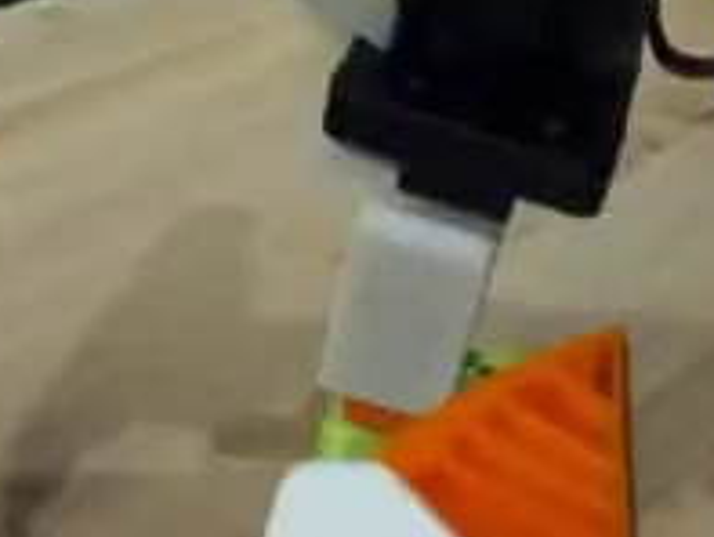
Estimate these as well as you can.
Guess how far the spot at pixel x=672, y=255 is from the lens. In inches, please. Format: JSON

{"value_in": 19.5}

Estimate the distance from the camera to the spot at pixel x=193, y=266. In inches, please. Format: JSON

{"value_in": 19.8}

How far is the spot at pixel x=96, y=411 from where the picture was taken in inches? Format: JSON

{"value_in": 17.3}

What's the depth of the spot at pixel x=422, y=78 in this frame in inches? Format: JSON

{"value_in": 11.8}

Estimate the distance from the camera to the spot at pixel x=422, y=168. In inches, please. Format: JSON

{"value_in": 11.7}

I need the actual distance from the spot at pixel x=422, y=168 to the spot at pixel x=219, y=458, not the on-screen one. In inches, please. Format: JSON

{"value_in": 6.1}

